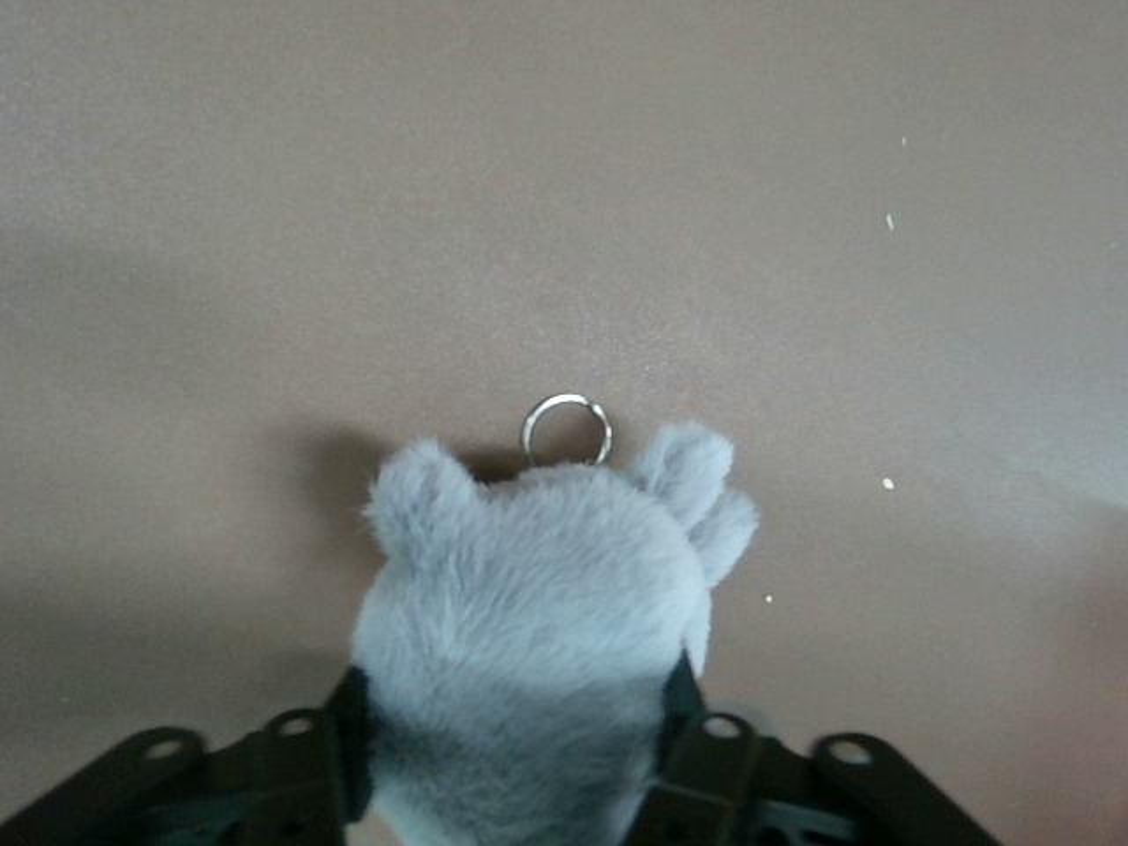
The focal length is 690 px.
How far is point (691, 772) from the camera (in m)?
0.10
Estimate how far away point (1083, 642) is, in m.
0.27
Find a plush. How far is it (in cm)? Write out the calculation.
Pixel: (534, 608)
Edge pixels: (355, 635), (707, 635)
Size in pixels = 707 - 355 = 352 px
True size ≈ 7.0 cm
Depth = focal length × true size / size in pixels = 690 × 7.0 / 352 = 13.7 cm
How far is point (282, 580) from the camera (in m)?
0.15
